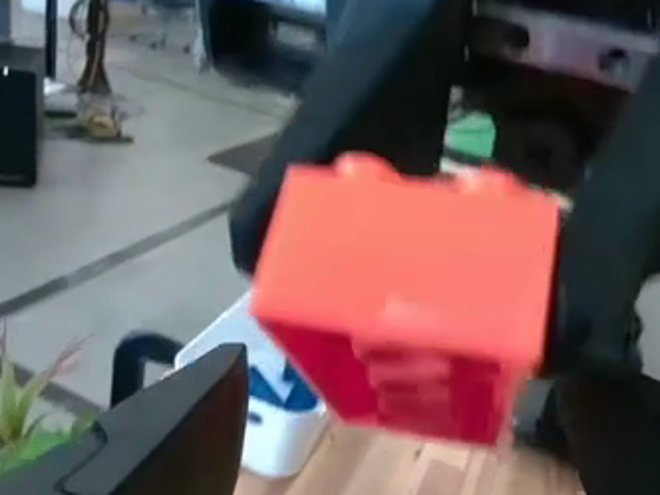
Q: Using top-left origin pixel coordinates, which of the potted plant near (20, 436) or the red-orange block near (404, 269) has the minimum vertical coordinate?
A: the red-orange block
Q: After the potted plant near (20, 436) and the red-orange block near (404, 269) trade places, the potted plant near (20, 436) ends up on which side of where it started in the image, right or left?
A: right
Q: If you pan a magnifier upward starting at the photo's bottom edge, which of the potted plant near (20, 436) or the red-orange block near (404, 269) does it pass over first?
A: the potted plant
Q: Should I tell a person facing the camera to turn to their right from the red-orange block near (404, 269) to find the potted plant near (20, 436)?
A: yes
